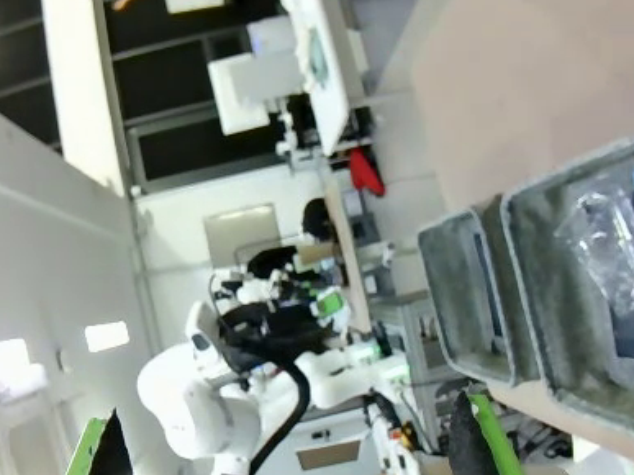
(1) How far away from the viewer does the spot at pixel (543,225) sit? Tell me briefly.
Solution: 0.6 metres.
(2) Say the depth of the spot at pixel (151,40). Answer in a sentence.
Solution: The spot at pixel (151,40) sits about 5.7 metres away.
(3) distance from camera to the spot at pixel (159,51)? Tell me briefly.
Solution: Depth: 5.9 metres.
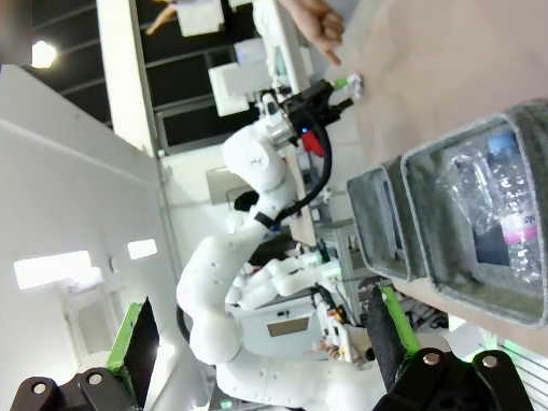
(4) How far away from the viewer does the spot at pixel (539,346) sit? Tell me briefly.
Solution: 0.4 metres.
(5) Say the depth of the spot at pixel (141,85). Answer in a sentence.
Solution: The spot at pixel (141,85) sits about 5.5 metres away.
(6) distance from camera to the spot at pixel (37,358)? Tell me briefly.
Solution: Depth: 1.9 metres.
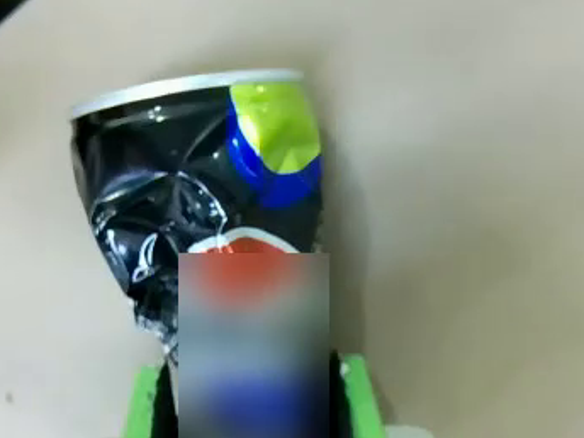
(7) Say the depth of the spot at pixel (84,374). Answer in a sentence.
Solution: The spot at pixel (84,374) sits about 0.2 metres away.
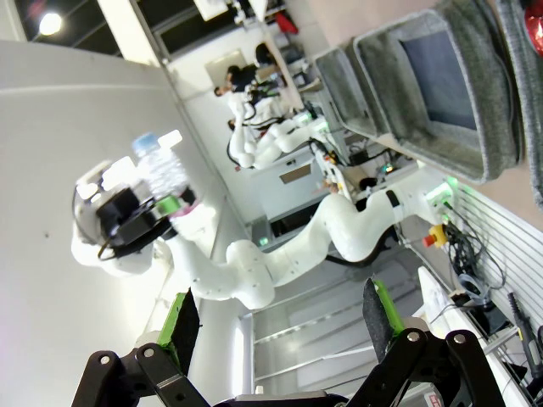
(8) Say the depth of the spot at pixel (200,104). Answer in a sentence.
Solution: The spot at pixel (200,104) sits about 5.5 metres away.
